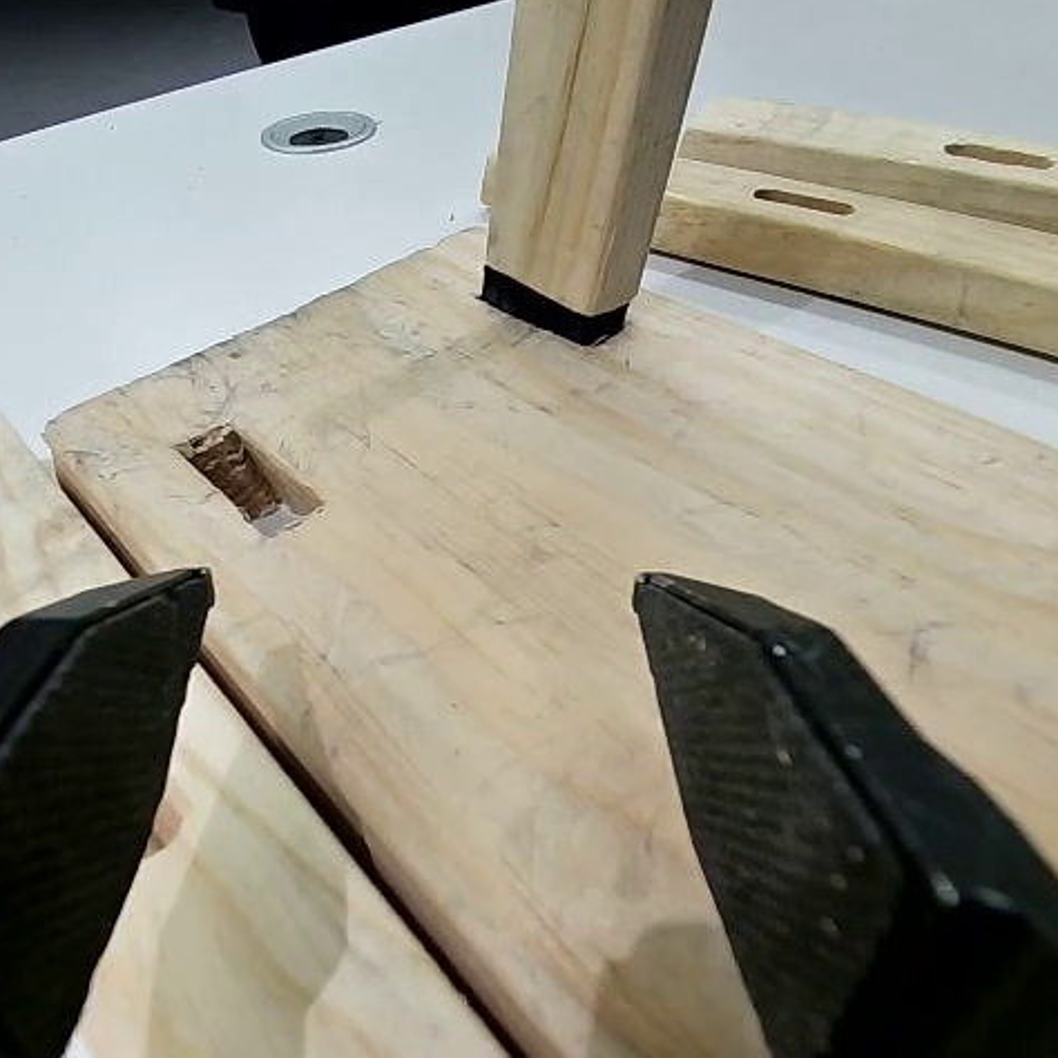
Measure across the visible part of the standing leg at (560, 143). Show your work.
Physical size ≈ 3.9 cm
Edge pixels: (500, 128), (671, 171)
Size in the image = √((671 − 500)² + (171 − 128)²) = 176 px
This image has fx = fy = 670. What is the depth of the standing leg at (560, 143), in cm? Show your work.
Depth = focal length × physical size ÷ size in the image = 670 × 3.9 ÷ 176 = 14.8 cm
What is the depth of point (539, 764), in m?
0.10
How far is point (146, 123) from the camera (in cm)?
37.9
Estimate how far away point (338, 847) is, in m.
0.09
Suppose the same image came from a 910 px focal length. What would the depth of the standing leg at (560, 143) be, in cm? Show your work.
Depth = focal length × physical size ÷ size in the image = 910 × 3.9 ÷ 176 = 20.2 cm
